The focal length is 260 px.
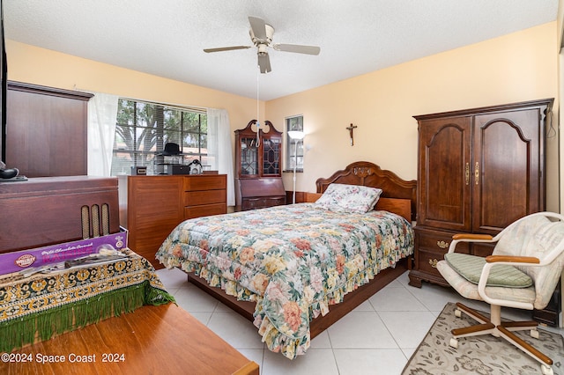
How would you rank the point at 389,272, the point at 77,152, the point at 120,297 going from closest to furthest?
the point at 120,297, the point at 77,152, the point at 389,272

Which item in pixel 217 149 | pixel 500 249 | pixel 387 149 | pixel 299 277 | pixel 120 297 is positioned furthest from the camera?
pixel 217 149

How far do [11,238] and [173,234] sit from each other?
2.17m

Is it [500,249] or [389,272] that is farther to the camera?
[389,272]

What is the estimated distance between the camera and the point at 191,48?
119 inches

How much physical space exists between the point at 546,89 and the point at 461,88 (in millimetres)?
727

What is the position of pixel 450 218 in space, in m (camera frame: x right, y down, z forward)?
(1.76, 0.33, 2.69)

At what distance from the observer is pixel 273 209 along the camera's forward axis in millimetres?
3508

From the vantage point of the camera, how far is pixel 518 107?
7.54 ft

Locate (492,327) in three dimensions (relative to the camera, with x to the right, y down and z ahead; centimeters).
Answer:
(157, 104, 193)

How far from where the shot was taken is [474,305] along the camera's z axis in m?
2.47

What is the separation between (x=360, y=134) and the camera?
3.91 m

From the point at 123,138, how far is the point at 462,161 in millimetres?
4279

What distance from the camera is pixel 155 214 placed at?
11.0ft

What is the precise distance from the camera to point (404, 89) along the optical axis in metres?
3.44

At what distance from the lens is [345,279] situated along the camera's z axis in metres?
2.09

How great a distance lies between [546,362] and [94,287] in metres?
2.51

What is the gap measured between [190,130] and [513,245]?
171 inches

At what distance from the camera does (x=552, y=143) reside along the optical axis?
244 centimetres

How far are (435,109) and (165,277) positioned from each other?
3.91m

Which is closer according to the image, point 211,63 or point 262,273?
point 262,273

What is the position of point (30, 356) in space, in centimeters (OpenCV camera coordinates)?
(-59, 40, 61)
